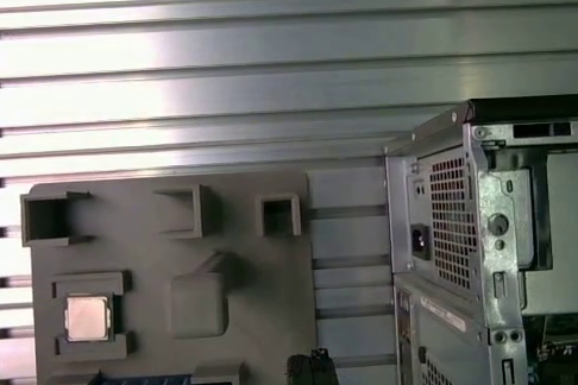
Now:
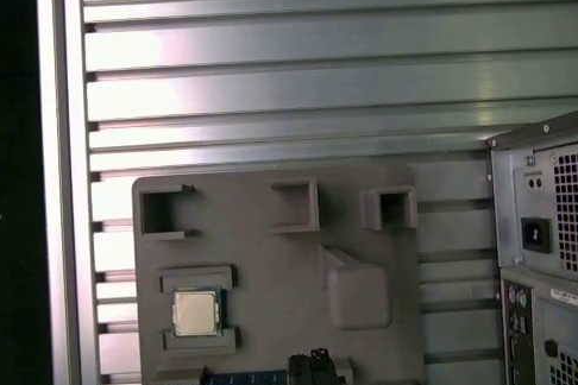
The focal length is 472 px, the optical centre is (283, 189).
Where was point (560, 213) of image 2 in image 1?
[434, 220]
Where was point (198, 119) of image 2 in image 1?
[99, 126]
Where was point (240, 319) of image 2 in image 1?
[135, 323]
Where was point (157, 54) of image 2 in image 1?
[57, 61]
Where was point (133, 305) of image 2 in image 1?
[30, 311]
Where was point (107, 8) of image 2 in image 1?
[8, 16]
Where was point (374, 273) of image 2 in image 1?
[206, 283]
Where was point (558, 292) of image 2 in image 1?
[424, 300]
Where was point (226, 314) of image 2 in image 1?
[120, 319]
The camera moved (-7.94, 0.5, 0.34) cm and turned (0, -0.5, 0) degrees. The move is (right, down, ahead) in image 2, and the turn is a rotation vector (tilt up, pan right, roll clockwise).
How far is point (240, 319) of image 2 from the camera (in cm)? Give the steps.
In image 1: (135, 323)
Lens distortion: small
Corrected for the turn = (135, 323) rotated by (0, 0.5, 0) degrees = (140, 323)
Parallax in x = 140 − 240 = -100 px
Pixels from centre = 140 − 283 = -143 px
Depth = (focal length × move right − pixels from centre × move ahead) / parallax = (472 × (-7.94) − (-143) × 0.34) / (-100) = (-3747.68 − (-48.62)) / (-100) = -3699.06 / (-100) = 37.0 cm
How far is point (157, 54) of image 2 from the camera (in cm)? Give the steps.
In image 1: (57, 61)
Lens distortion: small
Corrected for the turn = (57, 61) rotated by (0, 0.5, 0) degrees = (62, 62)
Parallax in x = 62 − 157 = -95 px
Pixels from centre = 62 − 283 = -221 px
Depth = (focal length × move right − pixels from centre × move ahead) / parallax = (472 × (-7.94) − (-221) × 0.34) / (-95) = (-3747.68 − (-75.14)) / (-95) = -3672.54 / (-95) = 38.7 cm
